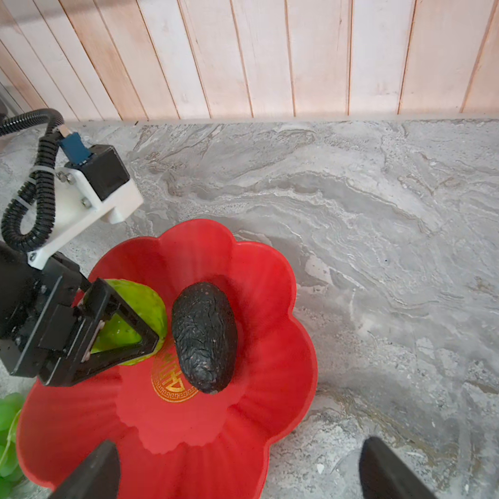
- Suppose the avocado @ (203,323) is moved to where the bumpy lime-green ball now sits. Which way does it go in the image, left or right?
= left
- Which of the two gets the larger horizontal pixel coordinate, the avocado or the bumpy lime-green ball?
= the avocado
